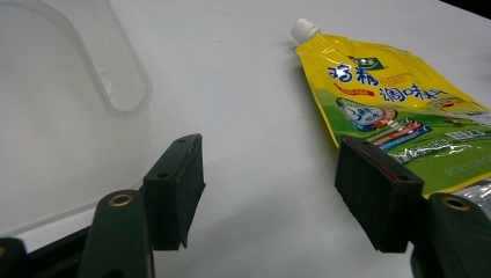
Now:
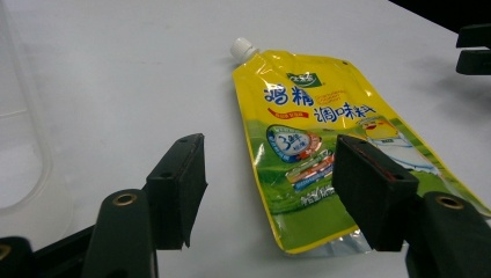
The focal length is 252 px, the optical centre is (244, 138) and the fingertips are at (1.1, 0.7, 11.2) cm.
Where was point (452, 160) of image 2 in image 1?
out of view
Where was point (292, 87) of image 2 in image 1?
[355, 66]
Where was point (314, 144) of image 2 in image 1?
[389, 114]
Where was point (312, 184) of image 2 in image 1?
[397, 146]
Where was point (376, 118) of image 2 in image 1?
[451, 99]
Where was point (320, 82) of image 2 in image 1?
[382, 66]
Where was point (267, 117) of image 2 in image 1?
[334, 90]
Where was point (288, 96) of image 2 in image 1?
[353, 75]
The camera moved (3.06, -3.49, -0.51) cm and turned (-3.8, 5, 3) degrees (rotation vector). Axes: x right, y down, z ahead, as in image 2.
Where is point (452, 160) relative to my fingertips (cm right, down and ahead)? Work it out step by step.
In image 1: out of view, so can't triangulate
Depth by eye ~ 21.2 cm
Right of the camera ~ 17.7 cm
Down from the camera ~ 1.9 cm
Offset = (right, down, depth) - fingertips = (17.7, 1.9, 21.2) - (1.1, 0.7, 11.2) = (16.6, 1.2, 10.0) cm
Would the fingertips close on that exact spot? no
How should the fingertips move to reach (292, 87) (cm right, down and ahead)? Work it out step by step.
In image 1: (355, 66)
Lens distortion: small
Without the rotation = (355, 66) rotated by (3.8, -5, -3) degrees = (327, 45)
Parallax in y = 45 - 87 = -42 px
Pixels from centre = 45 - 138 = -93 px
Depth = (focal length * move down - pixels from centre * move ahead) / parallax = (252 * (-3.49) - (-93) * (-0.51)) / (-42) = (-879.48 - 47.43) / (-42) = -926.91 / (-42) = 22.1 cm
Right of the camera = (x - centre x) * depth / focal length = (292 - 244) * 22.1 / 252 = 4.2 cm
Down from the camera = (y - centre y) * depth / focal length = (87 - 138) * 22.1 / 252 = -4.5 cm
Offset = (right, down, depth) - fingertips = (4.2, -4.5, 22.1) - (1.1, 0.7, 11.2) = (3.1, -5.2, 10.9) cm
Would the fingertips close on that exact spot? no
